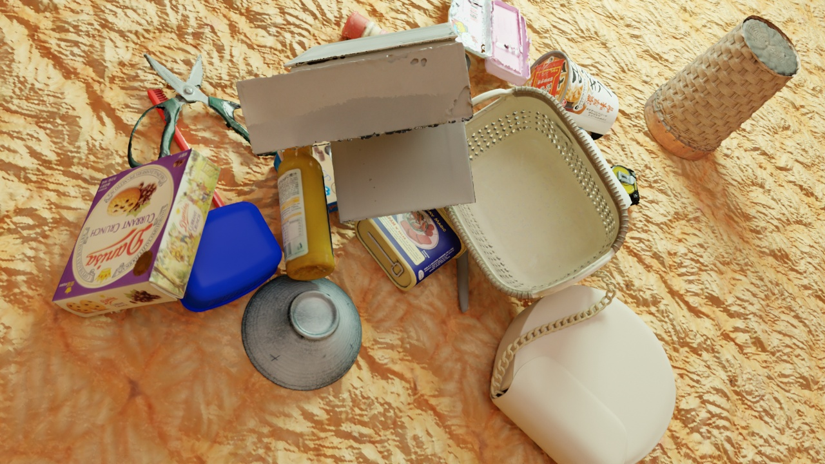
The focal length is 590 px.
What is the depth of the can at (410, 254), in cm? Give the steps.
Edges: (362, 220), (410, 290)
Physical size ≈ 10.6 cm
Apparent size = √((410 - 362)² + (290 - 220)²) = 85 px
Depth = focal length · physical size / apparent size = 590 · 10.6 / 85 = 73.6 cm
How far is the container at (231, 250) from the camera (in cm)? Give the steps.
Edges: (248, 201), (213, 309)
Physical size ≈ 12.1 cm
Apparent size = √((248 - 213)² + (309 - 201)²) = 114 px
Depth = focal length · physical size / apparent size = 590 · 12.1 / 114 = 62.6 cm
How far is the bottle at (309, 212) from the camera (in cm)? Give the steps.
Edges: (294, 147), (311, 280)
Physical size ≈ 15.2 cm
Apparent size = √((311 - 294)² + (280 - 147)²) = 134 px
Depth = focal length · physical size / apparent size = 590 · 15.2 / 134 = 66.9 cm
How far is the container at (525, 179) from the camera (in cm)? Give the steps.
Edges: (533, 88), (533, 298)
Physical size ≈ 26.2 cm
Apparent size = 298 - 88 = 210 px
Depth = focal length · physical size / apparent size = 590 · 26.2 / 210 = 73.6 cm
